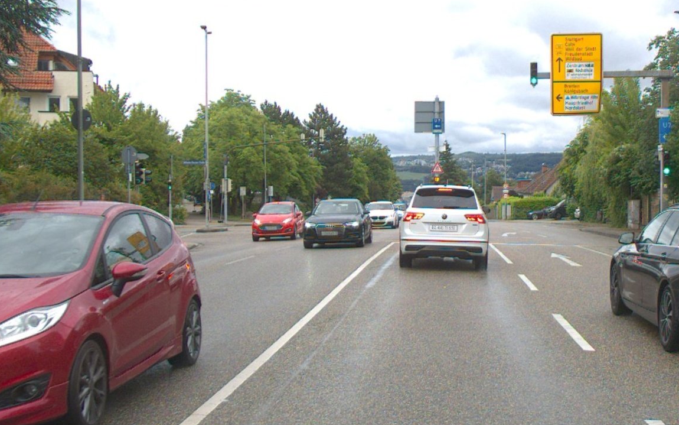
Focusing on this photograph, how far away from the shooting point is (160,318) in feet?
25.2

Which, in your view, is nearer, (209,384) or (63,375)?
(63,375)

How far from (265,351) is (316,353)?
538 mm

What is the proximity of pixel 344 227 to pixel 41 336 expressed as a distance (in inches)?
877

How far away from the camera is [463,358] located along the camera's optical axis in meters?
8.96

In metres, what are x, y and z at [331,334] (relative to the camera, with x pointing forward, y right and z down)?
(10.48, -0.08, 1.27)

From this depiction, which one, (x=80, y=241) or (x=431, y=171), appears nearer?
(x=80, y=241)

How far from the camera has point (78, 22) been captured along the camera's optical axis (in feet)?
88.8

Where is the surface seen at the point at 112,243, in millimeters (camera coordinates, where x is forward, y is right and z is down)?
(8275, -1911, 244)

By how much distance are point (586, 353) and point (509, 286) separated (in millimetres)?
6843

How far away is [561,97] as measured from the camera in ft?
118

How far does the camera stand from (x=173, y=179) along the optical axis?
66205 millimetres

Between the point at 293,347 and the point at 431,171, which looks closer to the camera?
the point at 293,347

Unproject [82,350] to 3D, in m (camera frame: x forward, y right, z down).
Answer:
(6.45, -1.68, 0.86)

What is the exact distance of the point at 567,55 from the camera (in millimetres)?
35896

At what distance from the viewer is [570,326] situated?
11.1 meters

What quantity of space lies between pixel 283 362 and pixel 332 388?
117cm

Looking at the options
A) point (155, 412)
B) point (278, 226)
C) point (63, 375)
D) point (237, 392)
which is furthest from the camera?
point (278, 226)

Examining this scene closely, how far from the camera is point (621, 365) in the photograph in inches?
336

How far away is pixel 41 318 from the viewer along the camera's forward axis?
252 inches

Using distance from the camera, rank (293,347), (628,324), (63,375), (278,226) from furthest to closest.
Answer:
(278,226), (628,324), (293,347), (63,375)

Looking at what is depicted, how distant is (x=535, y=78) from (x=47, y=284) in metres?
31.2

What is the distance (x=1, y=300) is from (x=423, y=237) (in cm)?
1267
